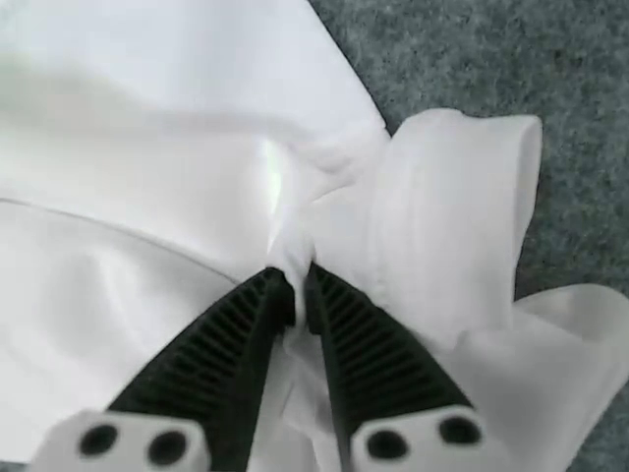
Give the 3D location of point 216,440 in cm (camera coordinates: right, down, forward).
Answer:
(-1.6, 3.7, 7.8)

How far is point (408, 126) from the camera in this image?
0.425 feet

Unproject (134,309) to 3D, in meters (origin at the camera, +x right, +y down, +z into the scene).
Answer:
(-0.054, 0.025, 0.139)

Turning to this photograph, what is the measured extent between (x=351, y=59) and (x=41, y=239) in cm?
10.7

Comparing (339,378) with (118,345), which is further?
(118,345)

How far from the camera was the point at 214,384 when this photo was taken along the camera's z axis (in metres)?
0.090

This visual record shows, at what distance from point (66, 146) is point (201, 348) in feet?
0.251

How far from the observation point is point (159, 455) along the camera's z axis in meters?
0.074

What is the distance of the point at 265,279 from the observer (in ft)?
0.411

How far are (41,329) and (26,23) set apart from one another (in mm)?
91

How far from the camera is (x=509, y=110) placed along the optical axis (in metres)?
0.129

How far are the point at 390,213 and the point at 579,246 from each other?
6.0 centimetres

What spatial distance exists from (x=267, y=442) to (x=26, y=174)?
111 mm

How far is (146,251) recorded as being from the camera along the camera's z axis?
0.453ft

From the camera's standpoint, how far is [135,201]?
0.136m

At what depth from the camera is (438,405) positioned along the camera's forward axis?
8.2 cm

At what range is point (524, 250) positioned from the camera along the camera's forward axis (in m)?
0.138

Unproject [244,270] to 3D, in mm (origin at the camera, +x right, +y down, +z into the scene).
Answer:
(-20, 13, 139)

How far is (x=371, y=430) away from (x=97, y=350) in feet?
0.335

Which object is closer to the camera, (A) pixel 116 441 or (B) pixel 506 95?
(A) pixel 116 441

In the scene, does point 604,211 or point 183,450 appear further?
point 604,211
